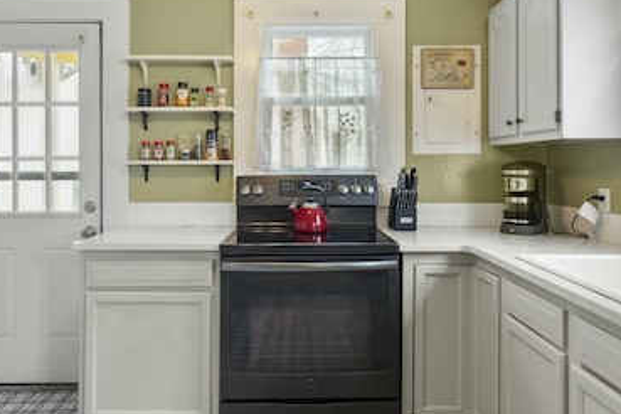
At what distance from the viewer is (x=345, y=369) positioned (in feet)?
7.72

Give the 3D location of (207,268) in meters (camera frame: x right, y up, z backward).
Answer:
(-0.44, -0.26, -2.39)

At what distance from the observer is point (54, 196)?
9.86 feet

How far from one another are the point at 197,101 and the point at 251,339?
132 centimetres

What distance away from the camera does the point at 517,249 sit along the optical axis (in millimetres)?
2227

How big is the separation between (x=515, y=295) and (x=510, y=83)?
3.80 ft

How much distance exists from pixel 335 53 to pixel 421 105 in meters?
0.54

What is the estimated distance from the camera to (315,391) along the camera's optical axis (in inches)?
92.3

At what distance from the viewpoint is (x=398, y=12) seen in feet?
9.84

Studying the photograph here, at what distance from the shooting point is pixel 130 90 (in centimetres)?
299

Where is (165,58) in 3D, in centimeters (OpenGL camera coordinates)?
(-76, 78, -291)

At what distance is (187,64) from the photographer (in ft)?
9.85

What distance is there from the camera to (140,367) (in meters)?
2.41

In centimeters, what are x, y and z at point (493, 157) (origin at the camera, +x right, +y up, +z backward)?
(99, 27, -308)

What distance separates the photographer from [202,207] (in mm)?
3044

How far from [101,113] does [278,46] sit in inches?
39.8

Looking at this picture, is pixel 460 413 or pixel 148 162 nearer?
pixel 460 413

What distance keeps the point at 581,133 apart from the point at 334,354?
131 cm

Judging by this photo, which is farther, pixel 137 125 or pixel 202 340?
pixel 137 125

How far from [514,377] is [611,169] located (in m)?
1.02
